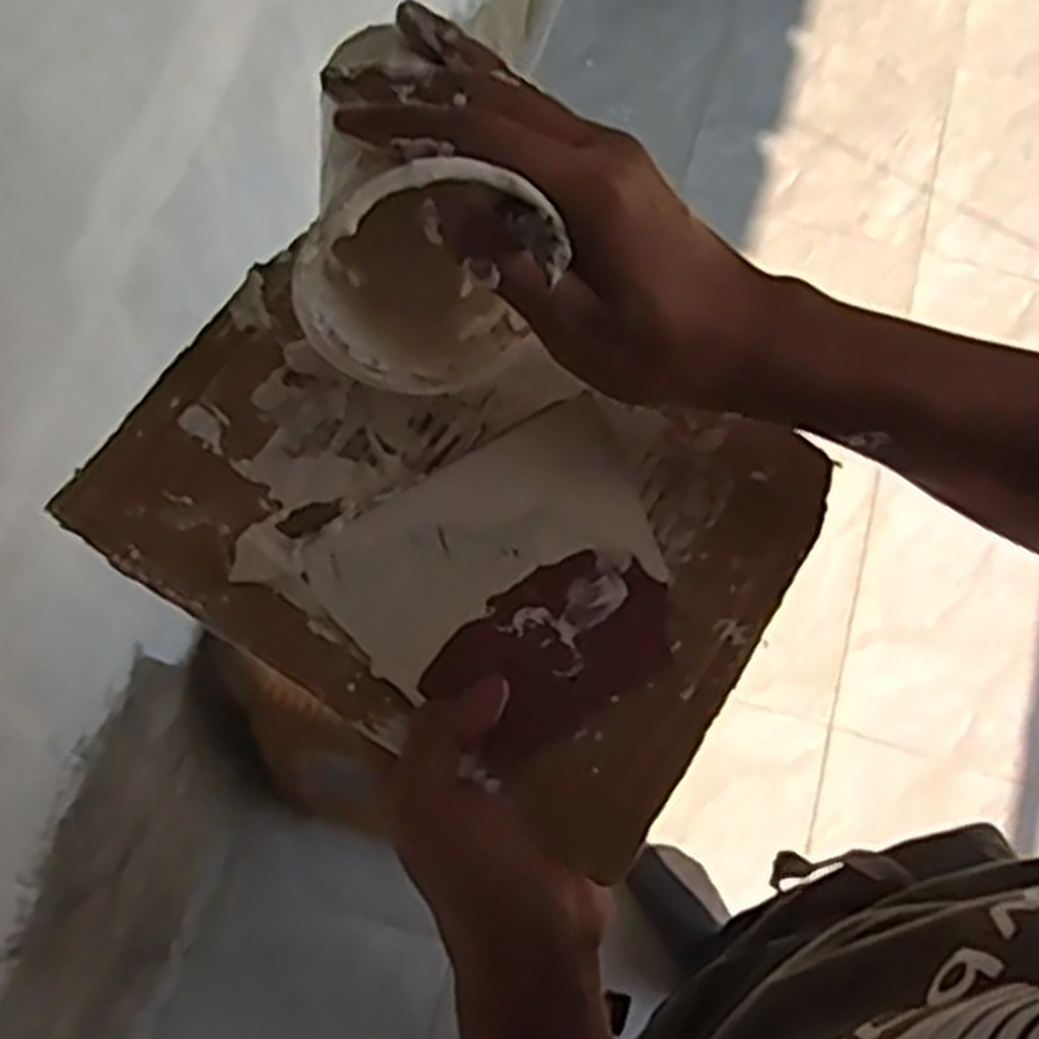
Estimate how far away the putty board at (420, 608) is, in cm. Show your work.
Edges: (189, 344), (736, 685)
Physical span ~ 24.0 cm
Apparent span = sqrt((736 - 189)**2 + (685 - 344)**2) = 645 px
Focal length ~ 1100 px
Distance = focal length * physical span / apparent span = 1100 * 24.0 / 645 = 40.9 cm
